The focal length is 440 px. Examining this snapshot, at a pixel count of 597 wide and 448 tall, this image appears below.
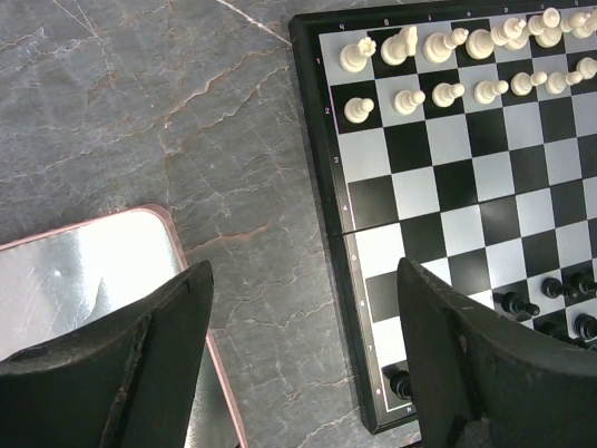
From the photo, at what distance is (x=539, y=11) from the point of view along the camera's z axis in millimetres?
309

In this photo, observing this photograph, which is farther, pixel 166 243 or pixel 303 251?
pixel 303 251

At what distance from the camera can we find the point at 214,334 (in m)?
0.29

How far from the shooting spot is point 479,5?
0.977ft

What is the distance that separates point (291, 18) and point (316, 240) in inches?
5.83

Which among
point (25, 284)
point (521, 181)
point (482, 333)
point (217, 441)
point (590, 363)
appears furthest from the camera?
point (521, 181)

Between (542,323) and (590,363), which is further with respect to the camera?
(542,323)

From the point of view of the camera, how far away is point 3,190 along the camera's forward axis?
0.25 metres

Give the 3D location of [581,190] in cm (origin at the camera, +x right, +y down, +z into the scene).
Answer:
(21.8, -2.6, 32.7)

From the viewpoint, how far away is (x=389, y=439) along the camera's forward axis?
32.0 centimetres

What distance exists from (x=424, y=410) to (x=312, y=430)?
21.5 centimetres

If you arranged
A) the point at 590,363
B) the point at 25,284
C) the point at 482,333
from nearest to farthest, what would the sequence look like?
the point at 590,363
the point at 482,333
the point at 25,284

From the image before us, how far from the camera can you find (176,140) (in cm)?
27.3

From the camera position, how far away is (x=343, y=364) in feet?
1.01

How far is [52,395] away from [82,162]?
233 mm

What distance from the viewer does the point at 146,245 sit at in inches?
10.57

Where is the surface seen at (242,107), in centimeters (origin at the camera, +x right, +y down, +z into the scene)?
(-3.6, -7.5, 28.1)

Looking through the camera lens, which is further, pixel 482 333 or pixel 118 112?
pixel 118 112

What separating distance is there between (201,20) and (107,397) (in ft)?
0.83

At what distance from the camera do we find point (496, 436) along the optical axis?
0.235 ft

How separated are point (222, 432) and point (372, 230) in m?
0.17

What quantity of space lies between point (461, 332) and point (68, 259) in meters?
0.24

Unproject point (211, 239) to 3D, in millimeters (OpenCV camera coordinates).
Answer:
(-56, 10, 282)
